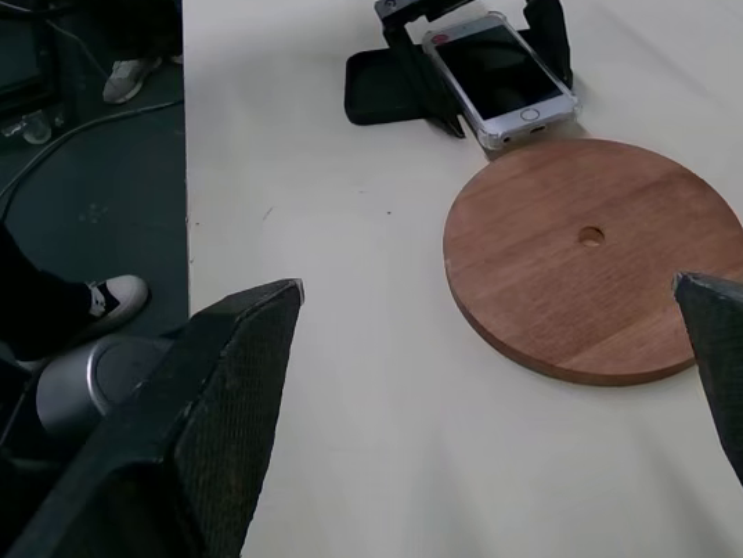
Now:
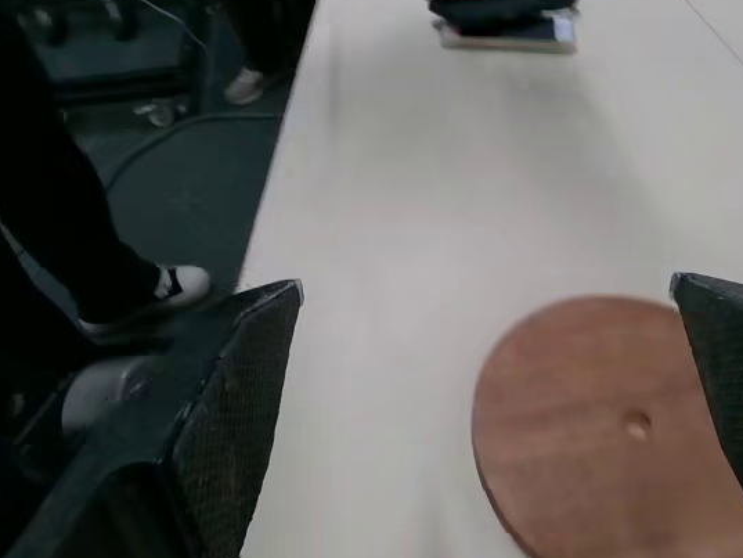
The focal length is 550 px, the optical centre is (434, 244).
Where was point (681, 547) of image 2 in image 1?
[649, 317]
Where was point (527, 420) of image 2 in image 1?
[497, 258]
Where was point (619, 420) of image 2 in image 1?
[575, 237]
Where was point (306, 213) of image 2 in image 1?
[237, 146]
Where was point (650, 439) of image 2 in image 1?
[604, 244]
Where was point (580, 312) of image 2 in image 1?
[518, 162]
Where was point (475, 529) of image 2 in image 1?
[475, 358]
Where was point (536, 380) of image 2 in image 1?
[495, 225]
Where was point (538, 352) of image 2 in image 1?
[491, 203]
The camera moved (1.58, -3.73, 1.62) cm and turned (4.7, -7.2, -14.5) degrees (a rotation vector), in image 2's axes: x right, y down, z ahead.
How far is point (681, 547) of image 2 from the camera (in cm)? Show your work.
In image 1: (649, 317)
Lens distortion: small
Without the rotation = (649, 317) rotated by (-4.7, 7.2, 14.5) degrees = (704, 434)
Shift in y = 434 - 547 = -113 px
Pixels from centre = 434 - 244 = 190 px
Depth = (focal length * move down - pixels from centre * move ahead) / shift = (550 * (-3.73) - 190 * 1.62) / (-113) = (-2051.5 - 307.8) / (-113) = -2359.3 / (-113) = 20.9 cm
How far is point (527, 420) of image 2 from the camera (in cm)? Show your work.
In image 1: (497, 258)
Lens distortion: small
Without the rotation = (497, 258) rotated by (-4.7, 7.2, 14.5) degrees = (557, 328)
Shift in y = 328 - 420 = -92 px
Pixels from centre = 328 - 244 = 84 px
Depth = (focal length * move down - pixels from centre * move ahead) / shift = (550 * (-3.73) - 84 * 1.62) / (-92) = (-2051.5 - 136.08) / (-92) = -2187.58 / (-92) = 23.8 cm
